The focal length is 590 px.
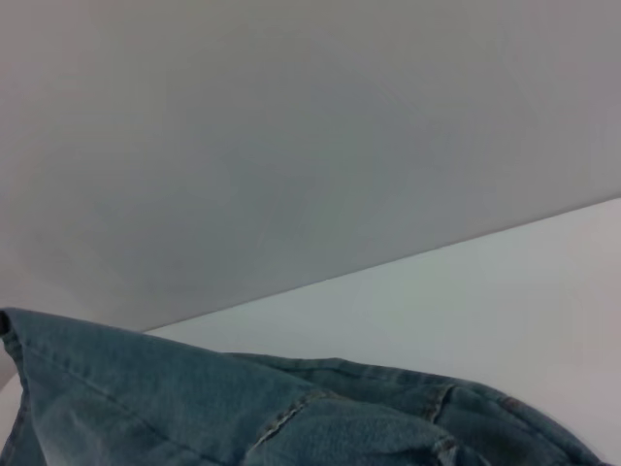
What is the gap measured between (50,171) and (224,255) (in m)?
0.160

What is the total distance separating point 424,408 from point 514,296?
0.087 metres

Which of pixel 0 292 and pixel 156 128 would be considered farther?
pixel 0 292

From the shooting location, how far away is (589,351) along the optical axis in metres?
0.295

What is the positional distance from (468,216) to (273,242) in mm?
164

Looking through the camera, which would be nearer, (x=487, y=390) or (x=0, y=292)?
(x=487, y=390)

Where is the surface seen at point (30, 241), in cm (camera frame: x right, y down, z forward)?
(-28.6, 0.7, 59.1)

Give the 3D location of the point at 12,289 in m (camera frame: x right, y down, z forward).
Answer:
(-0.350, 0.064, 0.681)

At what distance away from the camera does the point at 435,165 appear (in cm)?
38.5

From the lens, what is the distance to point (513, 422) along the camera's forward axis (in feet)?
0.949

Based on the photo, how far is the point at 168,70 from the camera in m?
0.387

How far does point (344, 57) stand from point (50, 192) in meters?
0.313

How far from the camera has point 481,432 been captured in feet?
0.972

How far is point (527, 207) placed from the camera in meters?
0.390

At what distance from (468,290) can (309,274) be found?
164 mm

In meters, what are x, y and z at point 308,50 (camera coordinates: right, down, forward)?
(-0.005, -0.108, 0.348)

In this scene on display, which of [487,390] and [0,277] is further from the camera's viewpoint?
[0,277]

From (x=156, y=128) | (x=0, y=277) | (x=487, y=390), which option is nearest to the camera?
(x=487, y=390)

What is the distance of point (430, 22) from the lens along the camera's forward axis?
31.6 centimetres

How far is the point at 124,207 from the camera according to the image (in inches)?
20.01

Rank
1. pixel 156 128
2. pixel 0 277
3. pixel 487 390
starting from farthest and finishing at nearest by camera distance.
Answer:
pixel 0 277 → pixel 156 128 → pixel 487 390

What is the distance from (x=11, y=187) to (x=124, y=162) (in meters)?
0.139

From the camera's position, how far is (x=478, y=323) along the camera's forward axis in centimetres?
35.6
